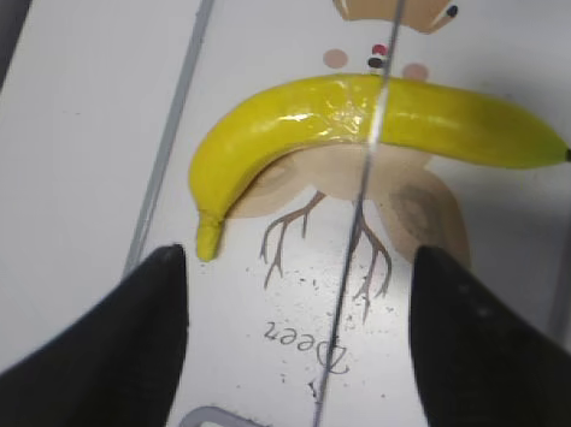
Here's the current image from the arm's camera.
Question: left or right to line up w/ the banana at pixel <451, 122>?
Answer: Right, as far as I can tell.

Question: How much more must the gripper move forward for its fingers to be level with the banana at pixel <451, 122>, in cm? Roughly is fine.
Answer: 15 cm forward.

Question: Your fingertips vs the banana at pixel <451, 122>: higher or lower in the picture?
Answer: The fingertips are lower in the picture.

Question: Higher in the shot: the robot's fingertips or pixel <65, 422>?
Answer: In the shot, the robot's fingertips appear higher than pixel <65, 422>.

